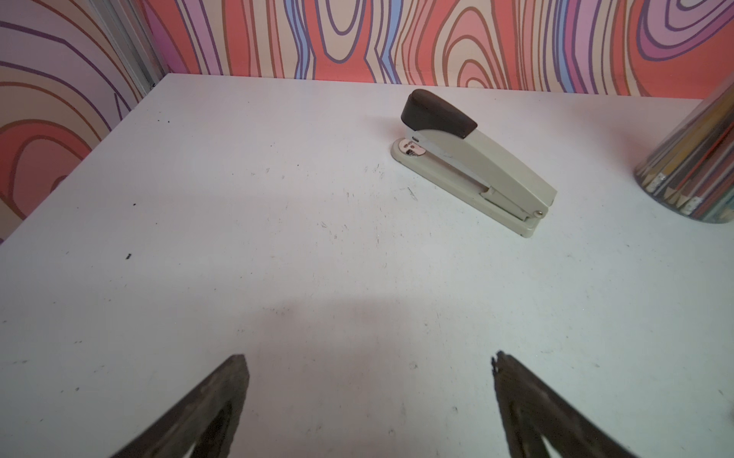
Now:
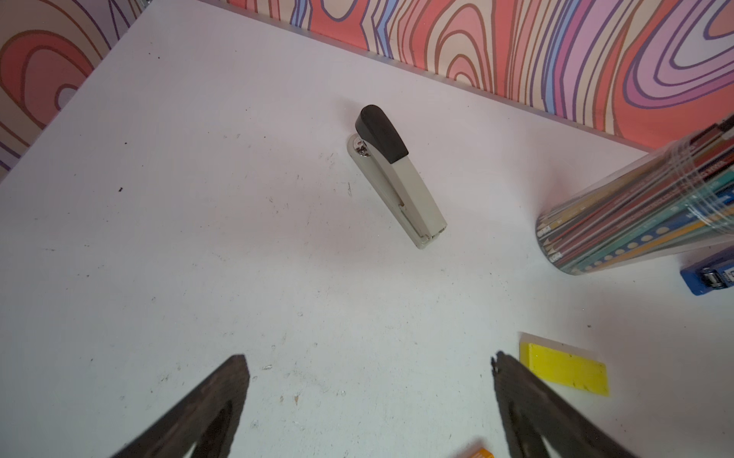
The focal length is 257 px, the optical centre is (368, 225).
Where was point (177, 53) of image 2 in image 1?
[188, 115]
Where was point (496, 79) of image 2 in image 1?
[508, 74]
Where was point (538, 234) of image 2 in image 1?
[648, 189]
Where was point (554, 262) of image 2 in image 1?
[691, 214]
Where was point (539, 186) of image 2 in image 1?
[612, 147]
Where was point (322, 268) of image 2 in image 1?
[417, 290]
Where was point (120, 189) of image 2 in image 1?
[128, 255]
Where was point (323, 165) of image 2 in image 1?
[372, 177]
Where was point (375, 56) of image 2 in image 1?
[384, 84]
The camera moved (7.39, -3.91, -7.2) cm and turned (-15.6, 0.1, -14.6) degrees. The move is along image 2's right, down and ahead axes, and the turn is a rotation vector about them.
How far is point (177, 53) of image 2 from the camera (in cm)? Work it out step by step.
Same point in image 1: (188, 115)
Lens distortion: small, but non-square pixels can throw off triangulation
Estimated depth ≈ 31.2 cm
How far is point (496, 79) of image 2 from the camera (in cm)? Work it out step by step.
Same point in image 1: (508, 74)
Lens distortion: small, but non-square pixels can throw off triangulation
Estimated depth ≈ 40.2 cm
